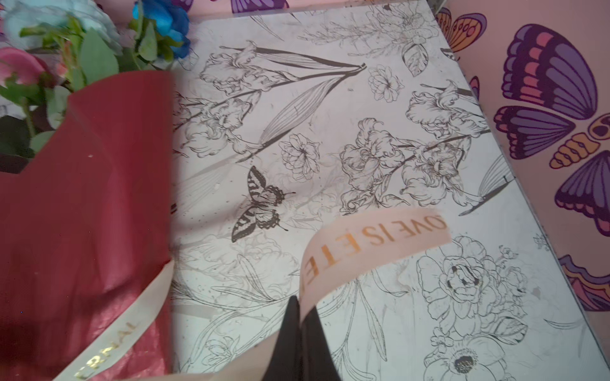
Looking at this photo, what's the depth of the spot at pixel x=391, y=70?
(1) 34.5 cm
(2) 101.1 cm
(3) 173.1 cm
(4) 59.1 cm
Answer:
1
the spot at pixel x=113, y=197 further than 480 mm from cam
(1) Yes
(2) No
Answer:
2
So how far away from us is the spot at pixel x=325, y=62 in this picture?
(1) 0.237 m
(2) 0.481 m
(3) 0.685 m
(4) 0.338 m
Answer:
4
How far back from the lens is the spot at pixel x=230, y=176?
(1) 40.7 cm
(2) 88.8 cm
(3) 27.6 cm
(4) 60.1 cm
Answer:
3
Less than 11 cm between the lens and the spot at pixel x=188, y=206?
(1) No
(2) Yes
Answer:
1
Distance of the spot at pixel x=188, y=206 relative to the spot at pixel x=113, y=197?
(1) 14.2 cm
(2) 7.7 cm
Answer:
2
